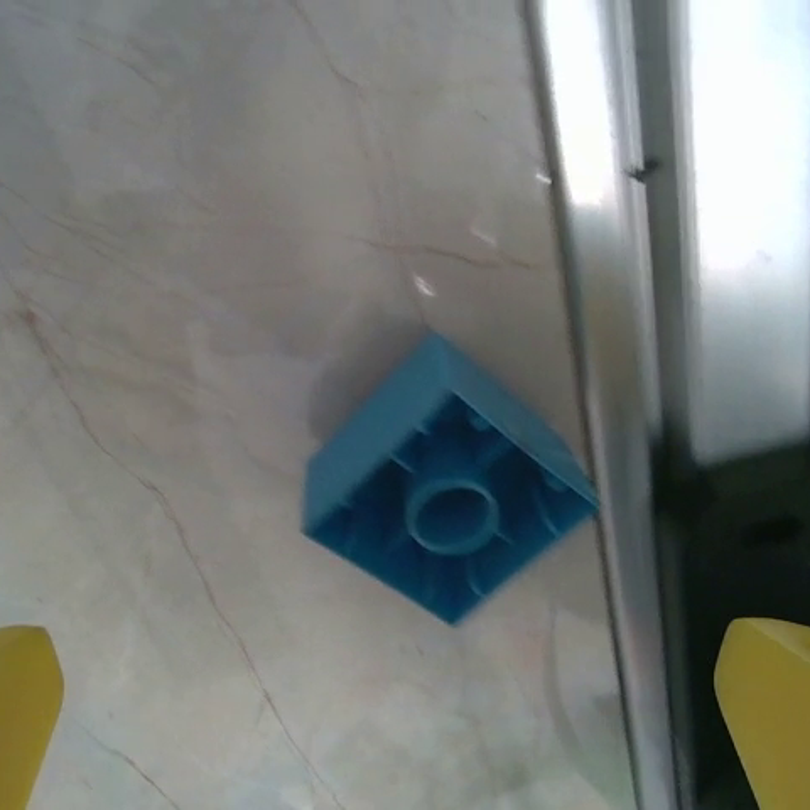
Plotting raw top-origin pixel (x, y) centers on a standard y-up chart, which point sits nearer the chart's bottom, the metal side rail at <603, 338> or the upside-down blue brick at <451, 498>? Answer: the metal side rail
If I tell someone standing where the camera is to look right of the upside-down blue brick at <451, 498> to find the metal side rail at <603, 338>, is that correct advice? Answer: yes
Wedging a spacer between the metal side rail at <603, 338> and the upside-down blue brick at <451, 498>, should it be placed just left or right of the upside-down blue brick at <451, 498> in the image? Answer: right
